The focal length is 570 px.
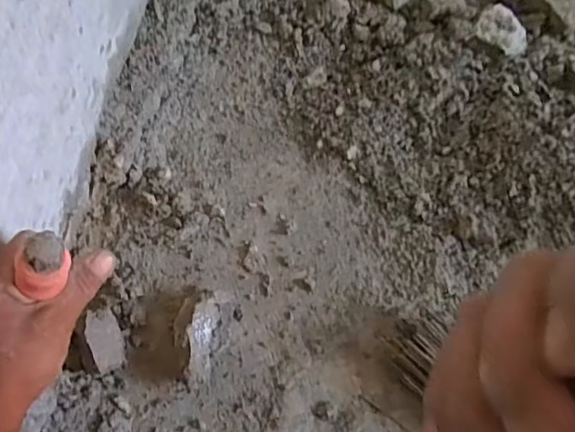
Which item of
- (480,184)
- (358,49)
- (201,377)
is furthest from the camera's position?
(358,49)

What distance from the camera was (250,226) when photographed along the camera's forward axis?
1.818 ft

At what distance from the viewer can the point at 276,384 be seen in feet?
1.660

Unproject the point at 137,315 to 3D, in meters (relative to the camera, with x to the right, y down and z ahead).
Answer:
(-0.138, 0.092, 0.509)

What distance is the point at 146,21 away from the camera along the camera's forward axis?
1.914 feet

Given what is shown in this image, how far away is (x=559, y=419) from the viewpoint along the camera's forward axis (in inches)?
5.83

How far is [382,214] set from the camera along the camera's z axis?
56.8cm

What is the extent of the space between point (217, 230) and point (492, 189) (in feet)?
0.853

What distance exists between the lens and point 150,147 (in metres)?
0.560

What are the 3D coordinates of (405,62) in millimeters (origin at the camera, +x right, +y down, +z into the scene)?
(118, -156, 600)

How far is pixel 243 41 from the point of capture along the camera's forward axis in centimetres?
62.1

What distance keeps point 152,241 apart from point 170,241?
18mm

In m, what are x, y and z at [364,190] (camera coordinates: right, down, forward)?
(0.073, -0.025, 0.575)

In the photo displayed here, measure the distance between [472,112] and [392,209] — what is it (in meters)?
0.123

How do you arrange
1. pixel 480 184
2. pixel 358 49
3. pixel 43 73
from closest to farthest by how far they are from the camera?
pixel 43 73
pixel 480 184
pixel 358 49

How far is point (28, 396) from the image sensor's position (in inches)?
12.84

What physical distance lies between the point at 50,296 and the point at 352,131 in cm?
35.2

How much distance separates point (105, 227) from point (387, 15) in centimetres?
36.8

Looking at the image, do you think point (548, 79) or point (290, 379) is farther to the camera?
point (548, 79)

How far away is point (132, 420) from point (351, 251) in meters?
0.253

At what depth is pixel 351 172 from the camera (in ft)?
1.902

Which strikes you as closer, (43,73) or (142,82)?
(43,73)
